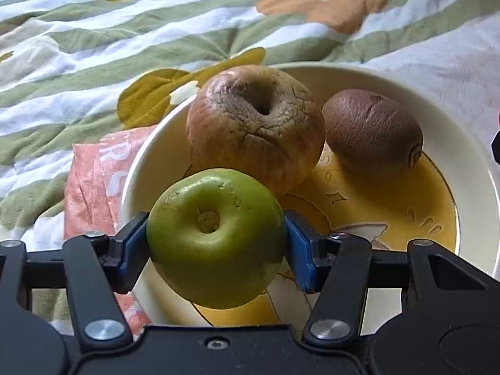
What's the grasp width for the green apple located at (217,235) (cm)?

About 4.5cm across.

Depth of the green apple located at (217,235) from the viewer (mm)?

The camera is 117mm from the green apple located at (217,235).

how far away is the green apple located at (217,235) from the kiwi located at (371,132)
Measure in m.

Straight line: 0.116m.

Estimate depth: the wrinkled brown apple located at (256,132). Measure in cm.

The wrinkled brown apple located at (256,132) sits about 16.8cm away.

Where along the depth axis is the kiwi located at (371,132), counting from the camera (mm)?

Close to 192mm.

